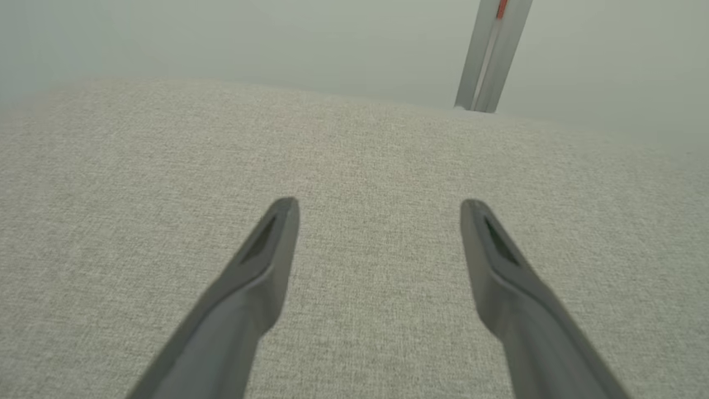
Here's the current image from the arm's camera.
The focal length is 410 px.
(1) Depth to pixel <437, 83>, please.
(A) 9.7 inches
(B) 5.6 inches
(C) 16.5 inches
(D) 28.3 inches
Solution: (D) 28.3 inches
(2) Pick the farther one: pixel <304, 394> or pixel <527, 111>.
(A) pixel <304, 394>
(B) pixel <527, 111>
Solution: (B) pixel <527, 111>
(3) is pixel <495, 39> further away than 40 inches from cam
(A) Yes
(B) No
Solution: (B) No
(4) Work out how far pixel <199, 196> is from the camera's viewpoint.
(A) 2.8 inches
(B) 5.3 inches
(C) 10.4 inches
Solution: (C) 10.4 inches
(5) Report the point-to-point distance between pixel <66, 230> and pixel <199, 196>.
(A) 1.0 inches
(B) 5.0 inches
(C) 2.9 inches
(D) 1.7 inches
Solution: (C) 2.9 inches
